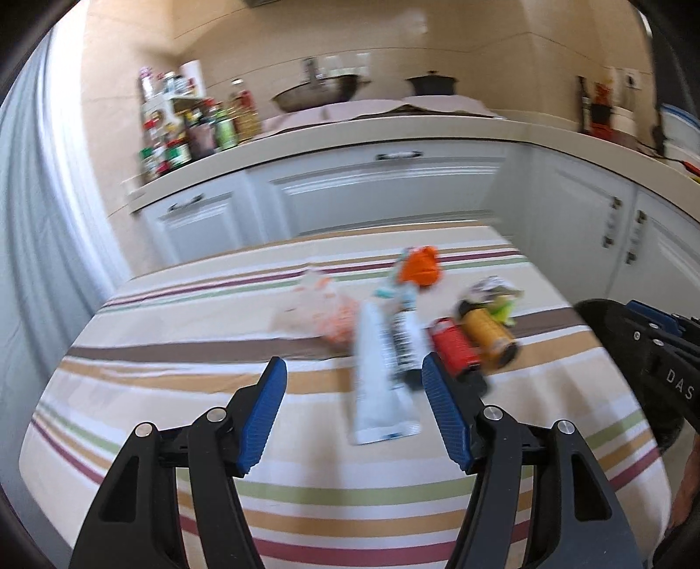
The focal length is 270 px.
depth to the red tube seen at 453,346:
0.187 m
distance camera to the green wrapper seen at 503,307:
0.227 m
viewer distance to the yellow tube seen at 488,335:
0.189 m
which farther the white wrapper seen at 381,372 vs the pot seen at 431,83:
The pot
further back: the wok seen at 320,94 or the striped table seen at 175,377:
The wok
